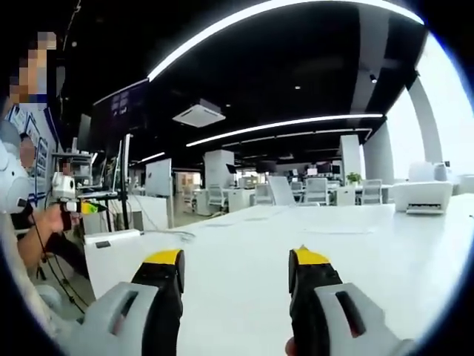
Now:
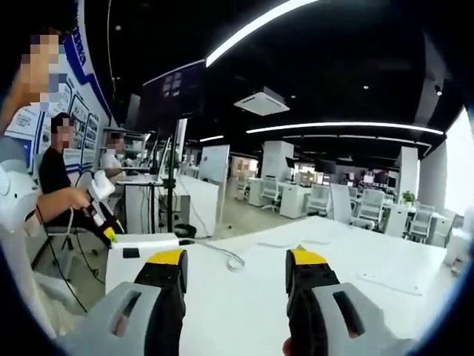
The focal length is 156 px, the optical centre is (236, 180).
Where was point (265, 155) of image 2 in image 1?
[207, 166]
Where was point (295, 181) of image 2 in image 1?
[239, 185]
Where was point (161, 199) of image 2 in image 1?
[115, 218]
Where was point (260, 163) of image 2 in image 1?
[203, 175]
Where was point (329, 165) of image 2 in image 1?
[270, 165]
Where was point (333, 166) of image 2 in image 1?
[274, 165]
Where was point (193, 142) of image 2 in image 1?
[136, 163]
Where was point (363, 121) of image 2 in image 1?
[298, 119]
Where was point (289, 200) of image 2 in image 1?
[236, 203]
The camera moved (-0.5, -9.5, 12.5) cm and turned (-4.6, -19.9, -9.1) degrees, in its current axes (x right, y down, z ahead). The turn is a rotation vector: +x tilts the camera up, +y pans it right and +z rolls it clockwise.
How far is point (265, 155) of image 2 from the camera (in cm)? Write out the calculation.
Same point in image 1: (207, 166)
Lens distortion: small
Without the rotation = (207, 166) rotated by (4.6, 19.9, 9.1) degrees = (265, 153)
Shift in y = 153 - 155 = -2 px, too small to triangulate
Depth by eye ~ 467.3 cm
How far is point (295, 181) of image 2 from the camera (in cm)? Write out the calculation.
Same point in image 1: (239, 185)
Lens distortion: small
Without the rotation = (239, 185) rotated by (4.6, 19.9, 9.1) degrees = (296, 177)
Shift in y = 177 - 181 = -4 px, too small to triangulate
Depth by eye ~ 457.5 cm
